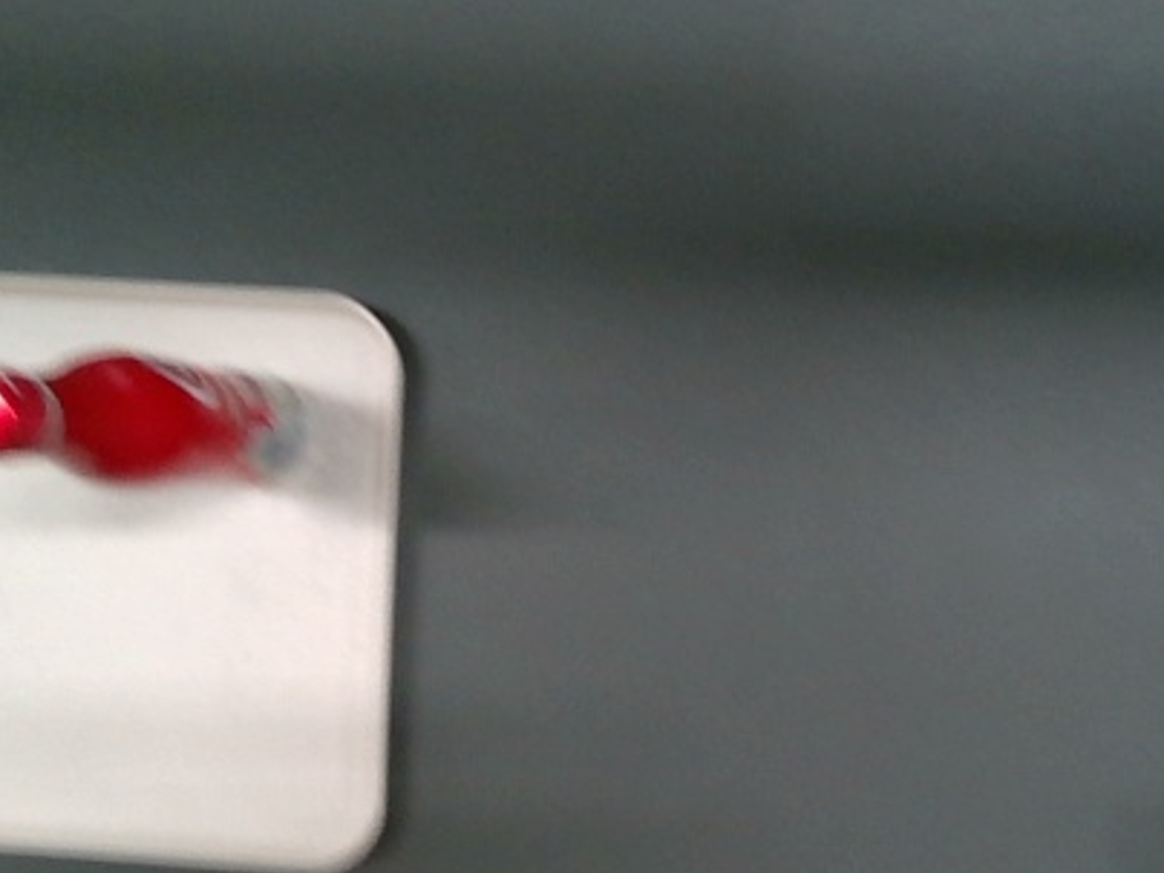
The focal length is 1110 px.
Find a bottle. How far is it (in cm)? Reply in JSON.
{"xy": [122, 416], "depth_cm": 38.4}
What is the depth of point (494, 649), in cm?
51.5
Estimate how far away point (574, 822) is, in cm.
52.0
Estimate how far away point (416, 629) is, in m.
0.514
